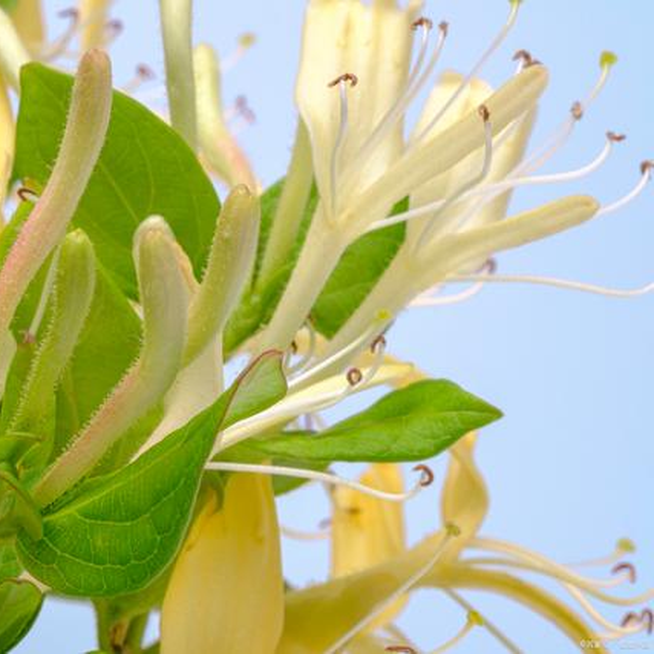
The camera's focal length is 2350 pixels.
[request] How long is the elongated flower bud near 58,186, as best you can tell?
[reply] 28 mm
[request] How much distance separates the camera from the stamen near 320,478?
[reply] 247 mm
[request] How much jaw opening does the elongated flower bud near 58,186 require?
[reply] 3 mm
